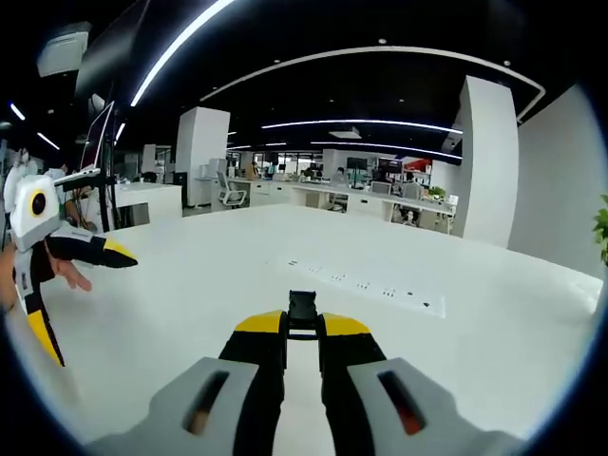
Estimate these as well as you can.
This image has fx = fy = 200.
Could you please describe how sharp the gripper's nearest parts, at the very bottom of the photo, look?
Rather blurry

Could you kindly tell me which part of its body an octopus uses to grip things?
An octopus grips things with the suckers on its arms.

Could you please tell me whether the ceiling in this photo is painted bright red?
No, the ceiling is black.

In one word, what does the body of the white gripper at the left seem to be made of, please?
Plastic

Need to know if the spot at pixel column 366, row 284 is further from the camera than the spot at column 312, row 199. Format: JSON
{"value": false}

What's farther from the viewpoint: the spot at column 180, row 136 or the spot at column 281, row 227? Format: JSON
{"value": "spot at column 180, row 136"}

